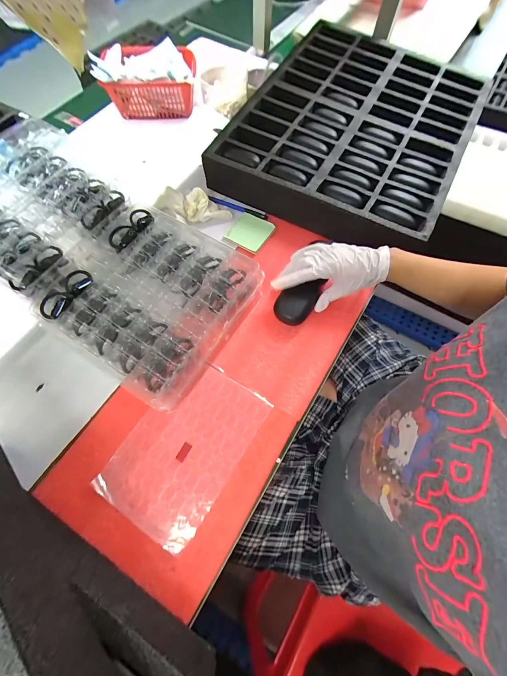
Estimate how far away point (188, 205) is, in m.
0.543
